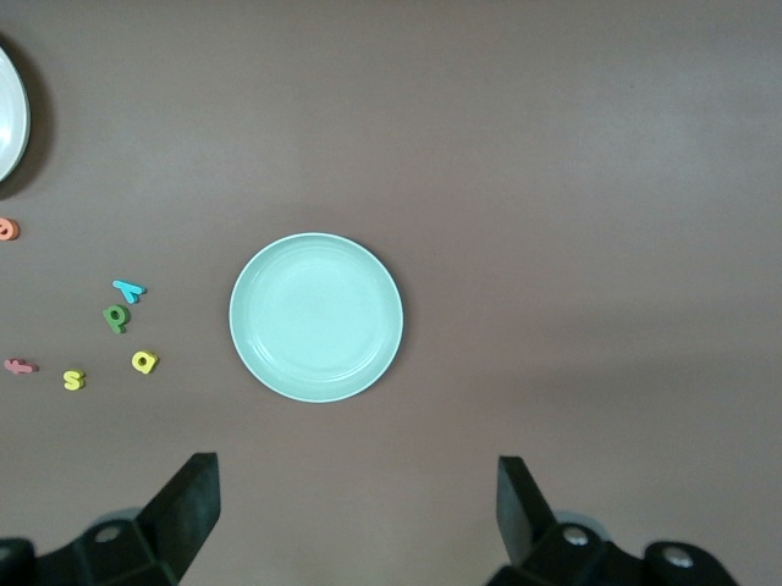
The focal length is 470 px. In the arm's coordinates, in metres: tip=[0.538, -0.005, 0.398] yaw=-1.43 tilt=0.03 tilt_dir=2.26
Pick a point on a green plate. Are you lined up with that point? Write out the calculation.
Green plate: at (315, 316)
Going straight down, the gripper lands at: (389, 302)
Offset right in the image ≈ -0.088 m
Offset up in the image ≈ -0.018 m
Image right, in the arm's axes = (cos(yaw), sin(yaw)) = (cos(-1.43), sin(-1.43)) = (0.140, -0.990)
Image up, in the arm's axes = (-sin(yaw), cos(yaw)) = (0.990, 0.140)
Move = offset right × image right + offset up × image up = -0.088 × (0.140, -0.990) + (-0.018) × (0.990, 0.140) = (-0.030, 0.085) m
Goal = tip + move = (0.538, -0.005) + (-0.030, 0.085) = (0.508, 0.080) m
Distance to move = √((-0.030)² + 0.085²) = 0.090 m
Lined up (within 0.02 m)? 0.090 ≥ 0.02, so no
